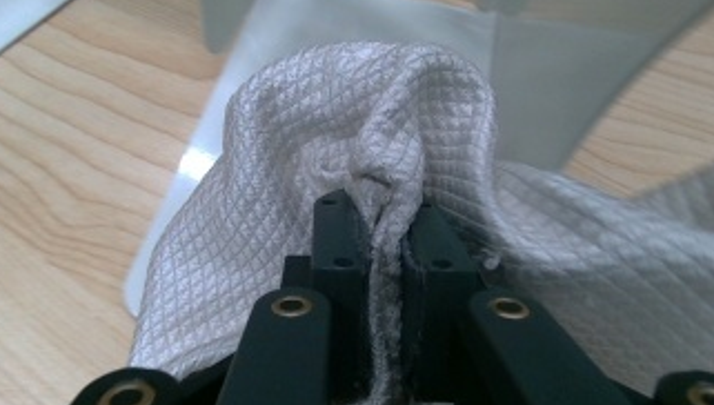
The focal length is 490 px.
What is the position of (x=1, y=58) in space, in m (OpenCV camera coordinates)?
(-0.122, -0.049, 0.160)

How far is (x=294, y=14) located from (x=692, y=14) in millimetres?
148

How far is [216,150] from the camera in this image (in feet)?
0.473

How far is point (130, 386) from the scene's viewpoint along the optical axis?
0.190ft

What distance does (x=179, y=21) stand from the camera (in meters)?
0.173

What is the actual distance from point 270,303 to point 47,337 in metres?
0.078

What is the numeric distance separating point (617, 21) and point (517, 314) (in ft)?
0.514

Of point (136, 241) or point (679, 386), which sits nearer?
point (679, 386)

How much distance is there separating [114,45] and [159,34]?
0.016 meters

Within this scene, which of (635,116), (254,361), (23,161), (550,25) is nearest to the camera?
(254,361)

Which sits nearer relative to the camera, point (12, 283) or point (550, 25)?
point (12, 283)

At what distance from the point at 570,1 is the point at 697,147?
7.2 cm

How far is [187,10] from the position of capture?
0.176 m

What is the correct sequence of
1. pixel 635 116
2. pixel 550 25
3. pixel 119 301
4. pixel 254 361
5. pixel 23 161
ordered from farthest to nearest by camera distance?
pixel 550 25, pixel 635 116, pixel 23 161, pixel 119 301, pixel 254 361

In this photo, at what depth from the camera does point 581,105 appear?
0.530 ft

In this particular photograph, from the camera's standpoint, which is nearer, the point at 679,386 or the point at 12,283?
the point at 679,386

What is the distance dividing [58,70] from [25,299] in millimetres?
82

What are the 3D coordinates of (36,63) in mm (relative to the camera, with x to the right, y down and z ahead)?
(-109, -47, 159)

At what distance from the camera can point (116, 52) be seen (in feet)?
0.537

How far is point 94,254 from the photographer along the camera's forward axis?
0.125 meters

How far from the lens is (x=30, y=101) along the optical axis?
0.495ft

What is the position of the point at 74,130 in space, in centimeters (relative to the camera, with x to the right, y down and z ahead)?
(-8.8, -2.2, 14.6)

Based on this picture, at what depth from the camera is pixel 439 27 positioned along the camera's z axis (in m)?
0.177
